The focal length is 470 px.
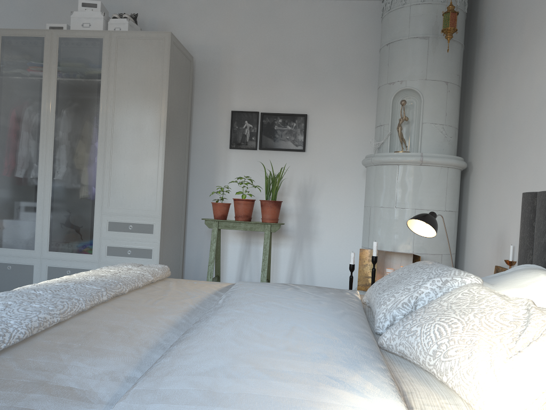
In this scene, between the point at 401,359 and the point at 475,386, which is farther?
the point at 401,359

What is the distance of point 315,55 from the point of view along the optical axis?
13.7 ft

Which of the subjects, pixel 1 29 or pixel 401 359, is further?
pixel 1 29

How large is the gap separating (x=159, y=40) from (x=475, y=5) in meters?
2.48

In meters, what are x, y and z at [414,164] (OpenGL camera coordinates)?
(1.00, 0.35, -3.34)

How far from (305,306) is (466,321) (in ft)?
1.63

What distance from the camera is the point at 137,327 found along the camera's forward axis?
1334 millimetres

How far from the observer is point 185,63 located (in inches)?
156

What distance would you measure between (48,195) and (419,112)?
9.51ft

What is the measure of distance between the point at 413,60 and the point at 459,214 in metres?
1.28

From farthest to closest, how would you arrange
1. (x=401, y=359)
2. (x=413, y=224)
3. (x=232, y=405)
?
(x=413, y=224), (x=401, y=359), (x=232, y=405)

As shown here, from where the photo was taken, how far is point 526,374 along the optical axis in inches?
36.4

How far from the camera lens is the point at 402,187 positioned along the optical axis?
3.38 m

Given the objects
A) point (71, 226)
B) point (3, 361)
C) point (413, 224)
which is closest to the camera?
point (3, 361)

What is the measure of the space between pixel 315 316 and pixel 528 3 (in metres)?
2.40

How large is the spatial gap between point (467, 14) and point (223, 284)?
10.5ft

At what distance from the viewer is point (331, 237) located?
4200 mm

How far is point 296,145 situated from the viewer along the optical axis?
4.21m

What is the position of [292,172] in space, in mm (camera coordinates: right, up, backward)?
(179, 366, -4226)

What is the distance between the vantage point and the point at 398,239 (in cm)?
339

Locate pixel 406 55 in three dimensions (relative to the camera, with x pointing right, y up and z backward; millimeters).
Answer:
(968, 1151, -3440)

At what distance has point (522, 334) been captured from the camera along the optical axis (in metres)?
1.00
